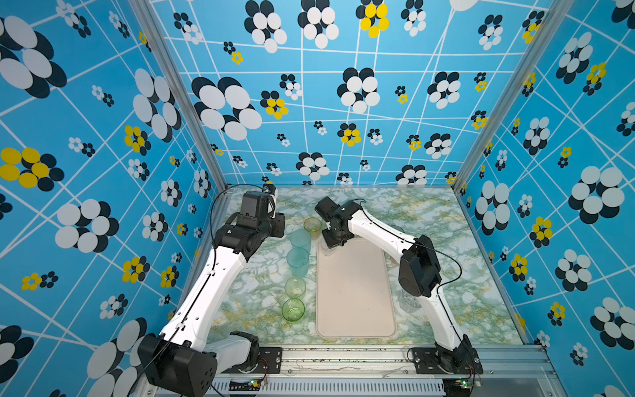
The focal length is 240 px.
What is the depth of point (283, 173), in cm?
121.5
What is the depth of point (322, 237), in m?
1.044
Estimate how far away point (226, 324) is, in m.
0.828
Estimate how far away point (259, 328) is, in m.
0.816
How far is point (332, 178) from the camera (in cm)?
124.4
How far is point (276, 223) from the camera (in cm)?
68.4
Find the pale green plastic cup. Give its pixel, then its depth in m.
(294, 287), 0.897 m
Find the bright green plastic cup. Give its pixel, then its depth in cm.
(293, 309), 85.3 cm
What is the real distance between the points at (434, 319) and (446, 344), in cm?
8.7
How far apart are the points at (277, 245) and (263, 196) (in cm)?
48.3
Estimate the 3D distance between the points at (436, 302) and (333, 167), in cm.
77.3
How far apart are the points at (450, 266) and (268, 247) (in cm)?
73.7
